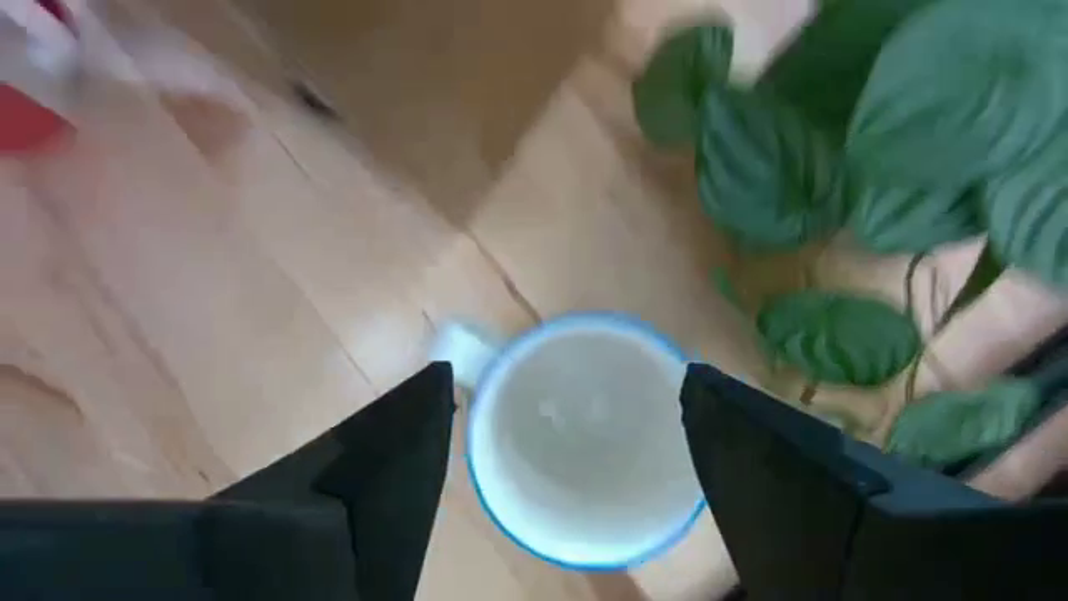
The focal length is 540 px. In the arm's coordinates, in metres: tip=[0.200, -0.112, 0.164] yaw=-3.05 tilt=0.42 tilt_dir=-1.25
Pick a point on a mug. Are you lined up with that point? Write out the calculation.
Mug: at (579, 466)
Spot straight below the gripper: (587, 366)
Error right in the picture ≈ -0.002 m
Error up in the picture ≈ -0.037 m
Picture right, in the arm's axes = (cos(yaw), sin(yaw)) = (cos(-3.05), sin(-3.05)) = (-0.996, -0.091)
Picture up, in the arm's axes = (-sin(yaw), cos(yaw)) = (0.091, -0.996)
Move = error right × picture right + error up × picture up = -0.002 × (-0.996, -0.091) + (-0.037) × (0.091, -0.996) = (-0.001, 0.037) m
Goal = tip + move = (0.200, -0.112) + (-0.001, 0.037) = (0.199, -0.075) m
Distance to move = √((-0.001)² + 0.037²) = 0.037 m
Lined up (within 0.02 m)? 0.037 ≥ 0.02, so no
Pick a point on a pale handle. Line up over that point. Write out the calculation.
Pale handle: at (464, 348)
Spot straight below the gripper: (587, 366)
Error right in the picture ≈ -0.066 m
Error up in the picture ≈ 0.002 m
Picture right, in the arm's axes = (cos(yaw), sin(yaw)) = (cos(-3.05), sin(-3.05)) = (-0.996, -0.091)
Picture up, in the arm's axes = (-sin(yaw), cos(yaw)) = (0.091, -0.996)
Move = error right × picture right + error up × picture up = -0.066 × (-0.996, -0.091) + 0.002 × (0.091, -0.996) = (0.066, 0.004) m
Goal = tip + move = (0.200, -0.112) + (0.066, 0.004) = (0.266, -0.108) m
Distance to move = √(0.066² + 0.004²) = 0.066 m
Lined up to begin with (within 0.02 m)? 0.066 ≥ 0.02, so no
